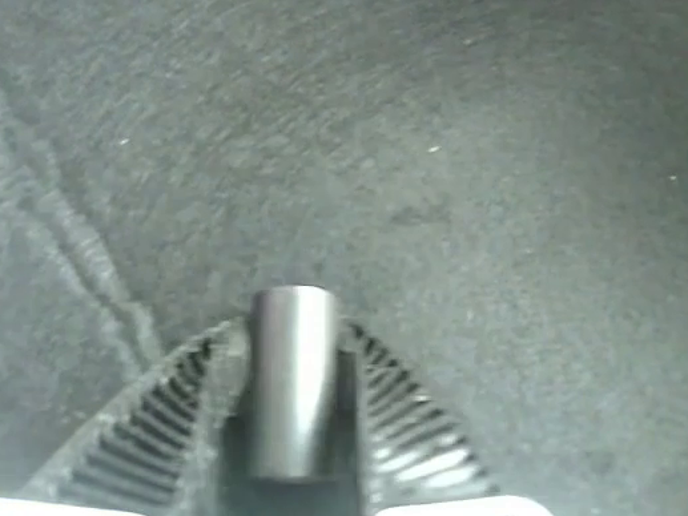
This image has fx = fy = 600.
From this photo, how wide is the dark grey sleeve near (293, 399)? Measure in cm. Probably around 1.5 centimetres.
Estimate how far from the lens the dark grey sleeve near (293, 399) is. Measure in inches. About 4.1 inches.
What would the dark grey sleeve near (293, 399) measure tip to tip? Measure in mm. Estimated 33 millimetres.
